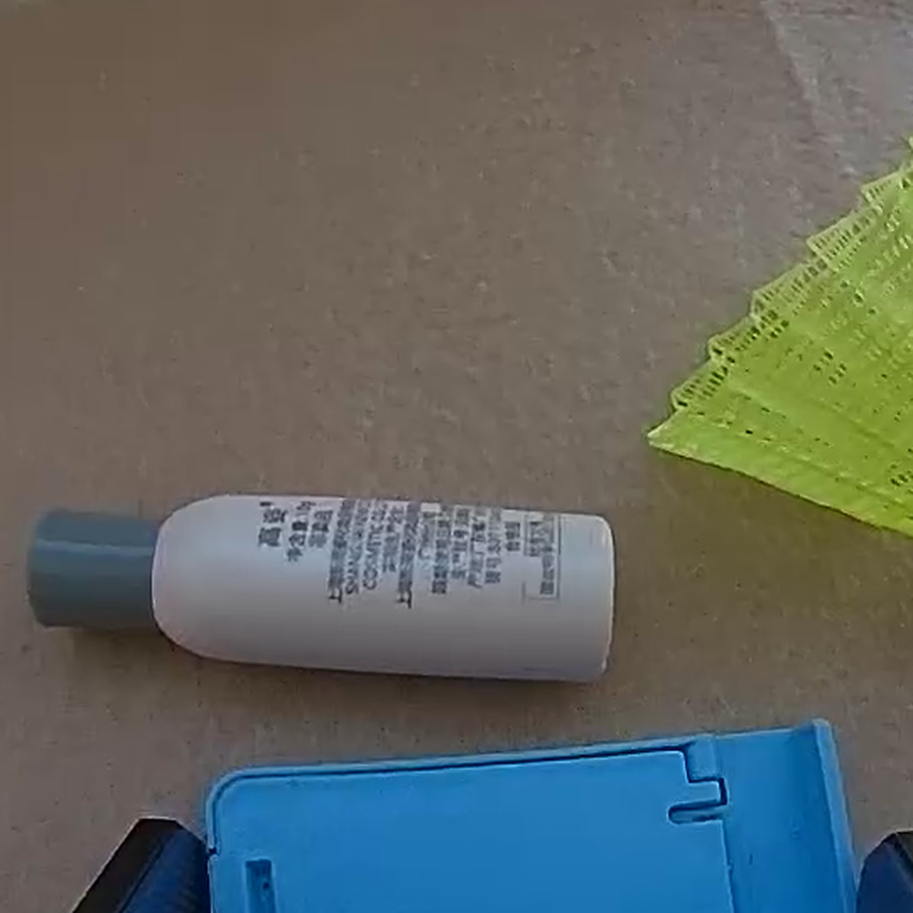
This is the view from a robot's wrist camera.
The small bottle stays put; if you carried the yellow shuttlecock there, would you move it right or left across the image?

left

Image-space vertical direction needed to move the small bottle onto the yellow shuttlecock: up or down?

up

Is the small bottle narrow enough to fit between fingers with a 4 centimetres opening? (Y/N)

Y

